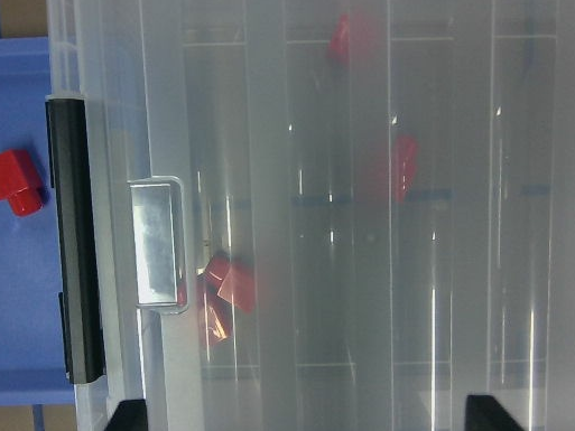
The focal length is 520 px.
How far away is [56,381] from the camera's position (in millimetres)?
485

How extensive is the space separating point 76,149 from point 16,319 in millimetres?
272

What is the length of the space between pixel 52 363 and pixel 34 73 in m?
0.27

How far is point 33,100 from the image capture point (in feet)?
1.52

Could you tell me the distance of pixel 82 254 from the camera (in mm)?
301

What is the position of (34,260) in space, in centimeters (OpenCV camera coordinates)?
(-23.9, 4.2, 48.1)

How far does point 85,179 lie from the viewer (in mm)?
300

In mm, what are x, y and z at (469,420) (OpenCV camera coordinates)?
(49, 56, 143)

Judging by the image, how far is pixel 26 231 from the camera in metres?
0.48

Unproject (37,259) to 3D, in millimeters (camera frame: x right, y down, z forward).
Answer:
(-236, 41, 481)

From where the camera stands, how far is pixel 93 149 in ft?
0.99

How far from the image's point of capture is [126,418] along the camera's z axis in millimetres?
130

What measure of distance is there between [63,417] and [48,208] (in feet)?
0.68

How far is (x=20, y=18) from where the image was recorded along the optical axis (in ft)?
1.50

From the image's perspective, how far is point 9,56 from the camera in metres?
0.44
